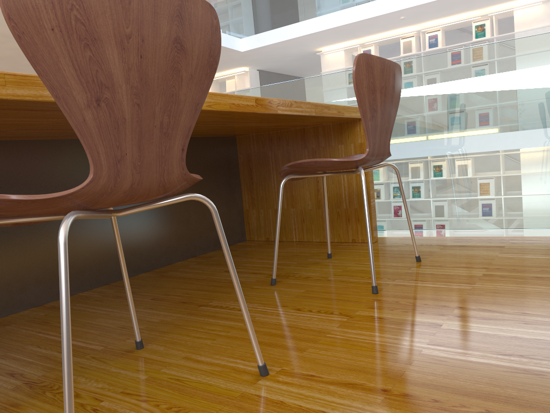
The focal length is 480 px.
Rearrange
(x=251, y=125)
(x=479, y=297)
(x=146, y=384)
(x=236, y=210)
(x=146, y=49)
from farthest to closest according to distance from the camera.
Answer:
(x=236, y=210), (x=251, y=125), (x=479, y=297), (x=146, y=384), (x=146, y=49)

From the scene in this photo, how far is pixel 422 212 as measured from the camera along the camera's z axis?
2.15 metres

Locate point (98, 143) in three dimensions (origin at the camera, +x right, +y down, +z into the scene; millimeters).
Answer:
(-246, -87, 663)

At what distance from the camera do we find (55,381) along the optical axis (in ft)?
3.23

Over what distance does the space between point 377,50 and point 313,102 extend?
23.5 feet

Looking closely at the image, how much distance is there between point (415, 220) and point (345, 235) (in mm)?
325

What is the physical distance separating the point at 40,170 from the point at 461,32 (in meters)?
9.55

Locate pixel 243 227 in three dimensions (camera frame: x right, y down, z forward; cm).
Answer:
(-17, 11, 253)

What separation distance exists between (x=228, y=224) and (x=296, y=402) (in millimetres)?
1667

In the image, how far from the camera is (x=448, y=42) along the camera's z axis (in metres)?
9.51

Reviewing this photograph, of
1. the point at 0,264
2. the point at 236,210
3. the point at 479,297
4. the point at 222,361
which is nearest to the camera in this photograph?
the point at 222,361

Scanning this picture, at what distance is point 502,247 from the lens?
1.83 m

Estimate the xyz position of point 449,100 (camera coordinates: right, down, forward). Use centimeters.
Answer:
(75, -45, 204)

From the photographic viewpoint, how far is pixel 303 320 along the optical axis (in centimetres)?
121

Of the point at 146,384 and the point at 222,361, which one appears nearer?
the point at 146,384

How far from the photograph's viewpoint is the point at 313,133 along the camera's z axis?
2244 mm

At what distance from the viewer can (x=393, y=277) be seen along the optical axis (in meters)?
1.54

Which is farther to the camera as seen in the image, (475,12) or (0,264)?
(475,12)

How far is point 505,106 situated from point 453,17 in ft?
20.3

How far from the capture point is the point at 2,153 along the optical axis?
152cm

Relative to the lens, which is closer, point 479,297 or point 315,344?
point 315,344

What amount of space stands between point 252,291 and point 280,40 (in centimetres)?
692

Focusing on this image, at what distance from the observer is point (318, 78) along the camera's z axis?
2315mm
